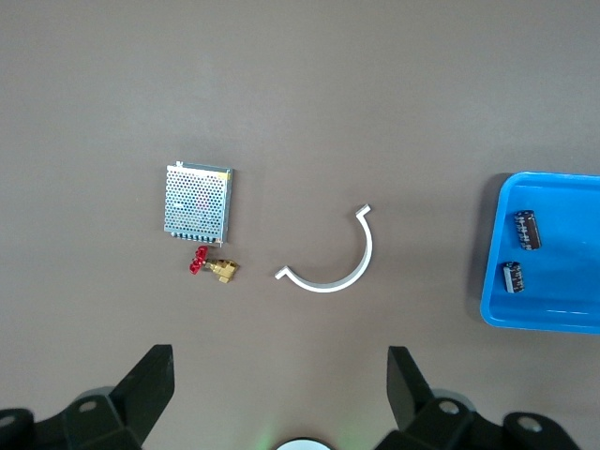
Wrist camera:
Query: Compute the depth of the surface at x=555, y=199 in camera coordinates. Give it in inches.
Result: 23.6 inches
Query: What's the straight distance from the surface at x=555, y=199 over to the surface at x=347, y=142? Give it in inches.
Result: 14.1 inches
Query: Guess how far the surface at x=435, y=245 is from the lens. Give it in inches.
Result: 24.6 inches
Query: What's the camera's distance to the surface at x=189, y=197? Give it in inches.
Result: 23.3 inches
